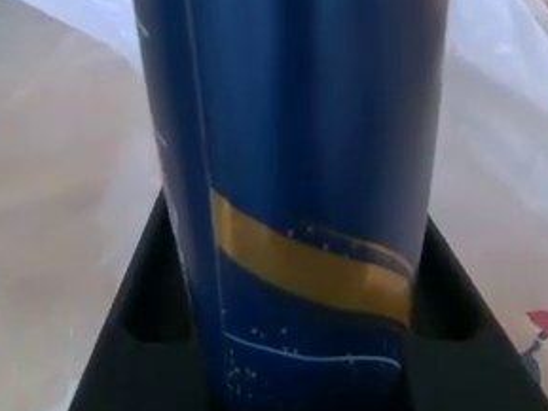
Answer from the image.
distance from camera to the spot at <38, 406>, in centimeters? about 15.3cm
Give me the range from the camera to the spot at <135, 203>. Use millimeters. about 192mm
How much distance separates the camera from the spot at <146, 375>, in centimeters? about 7.3cm
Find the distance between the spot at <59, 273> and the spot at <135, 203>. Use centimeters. about 3.1cm
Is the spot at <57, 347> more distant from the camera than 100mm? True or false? true
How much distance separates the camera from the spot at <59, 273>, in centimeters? about 17.9cm
